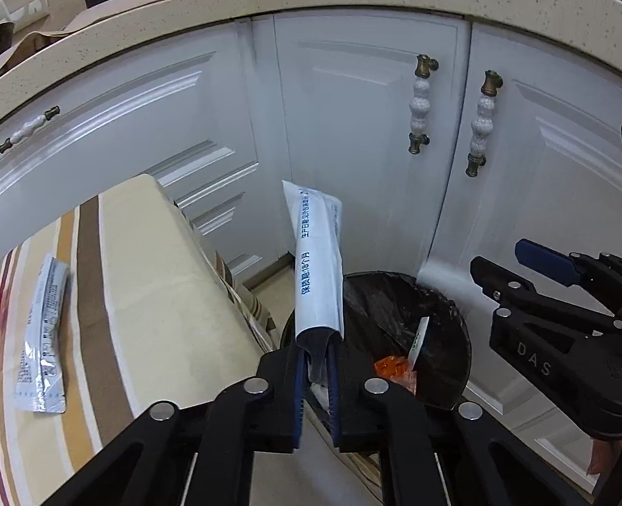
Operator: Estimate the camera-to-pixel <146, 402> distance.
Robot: 13.7 cm
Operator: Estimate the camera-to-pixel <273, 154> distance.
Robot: 64.1 cm
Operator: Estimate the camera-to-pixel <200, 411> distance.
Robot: 7.2 cm
